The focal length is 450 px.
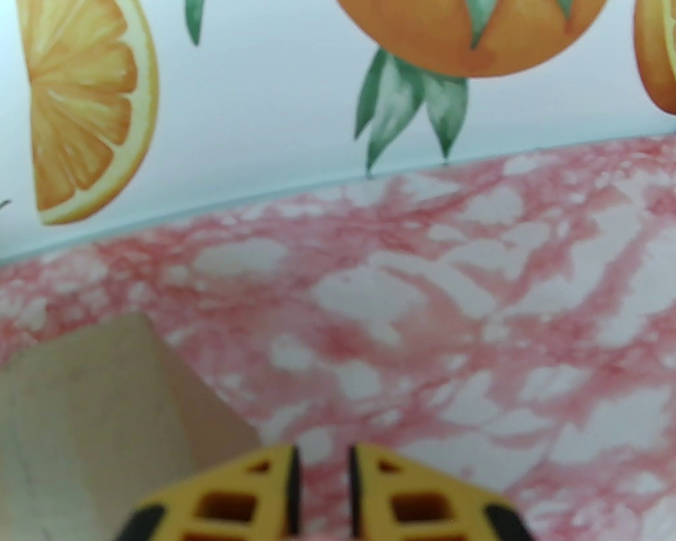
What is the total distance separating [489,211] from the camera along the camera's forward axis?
14.44 inches

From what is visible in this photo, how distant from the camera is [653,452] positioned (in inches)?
8.84

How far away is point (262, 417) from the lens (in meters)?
0.294

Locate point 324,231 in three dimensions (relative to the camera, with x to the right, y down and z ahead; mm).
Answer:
(-11, -33, 381)

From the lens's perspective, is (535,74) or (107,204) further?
(107,204)

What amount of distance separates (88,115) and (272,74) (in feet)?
0.577

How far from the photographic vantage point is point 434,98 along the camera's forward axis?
0.368 meters

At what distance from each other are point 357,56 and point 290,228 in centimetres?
16.1

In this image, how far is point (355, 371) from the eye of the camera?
1.001 ft

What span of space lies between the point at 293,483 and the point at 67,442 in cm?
10.6

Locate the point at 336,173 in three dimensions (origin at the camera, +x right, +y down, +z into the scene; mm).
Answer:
(-1, -96, 430)

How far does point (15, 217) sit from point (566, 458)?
0.596 m

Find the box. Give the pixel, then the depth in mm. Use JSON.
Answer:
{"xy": [84, 419], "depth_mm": 131}

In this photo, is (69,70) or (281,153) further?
(281,153)

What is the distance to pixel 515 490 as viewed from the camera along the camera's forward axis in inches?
9.38

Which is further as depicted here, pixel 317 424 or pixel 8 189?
pixel 8 189

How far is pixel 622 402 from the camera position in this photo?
0.253m

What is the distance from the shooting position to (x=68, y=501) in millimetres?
115
